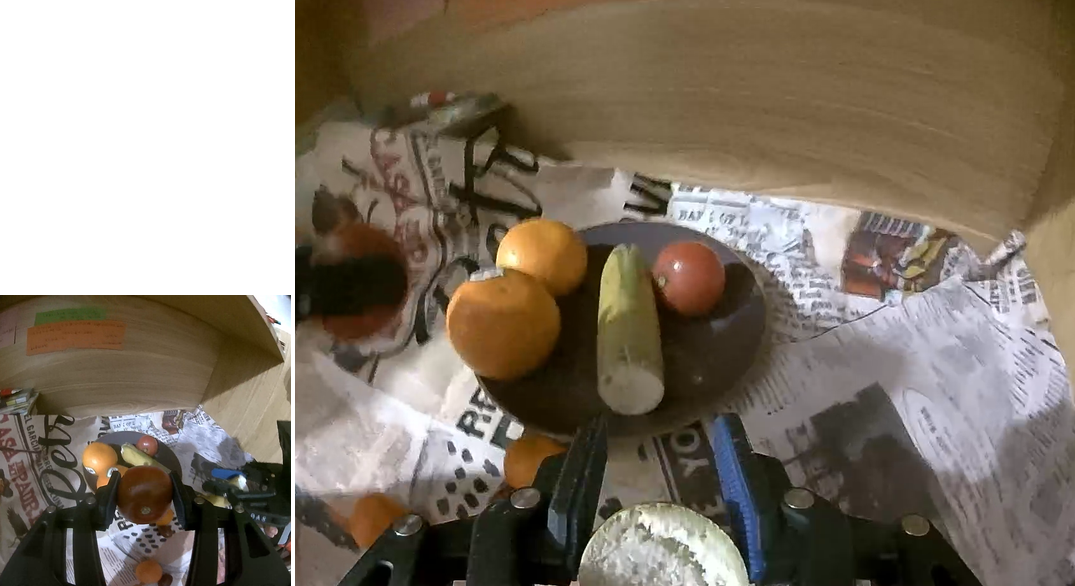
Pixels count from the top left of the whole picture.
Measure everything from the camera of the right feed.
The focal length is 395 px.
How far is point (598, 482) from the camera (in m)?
0.092
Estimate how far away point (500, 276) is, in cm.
20.6
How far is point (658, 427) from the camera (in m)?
0.191
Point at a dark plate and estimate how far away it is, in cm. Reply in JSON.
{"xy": [726, 354], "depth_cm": 23.0}
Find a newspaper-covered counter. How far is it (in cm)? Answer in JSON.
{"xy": [954, 354], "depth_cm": 22.7}
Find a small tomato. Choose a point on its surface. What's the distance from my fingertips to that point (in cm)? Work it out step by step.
Where the fingertips would meet: pixel (661, 437), depth ≈ 12.9 cm
Small tomato: pixel (690, 278), depth ≈ 23.4 cm
Forward = object depth − fingertip depth = 23.4 − 12.9 = 10.5 cm
Right of the fingertips ≈ 1.9 cm
Down from the fingertips ≈ -6.7 cm
Straight-line distance = √(forward² + right² + down²) = √(10.5² + 1.9² + (-6.7)²) = 12.6 cm
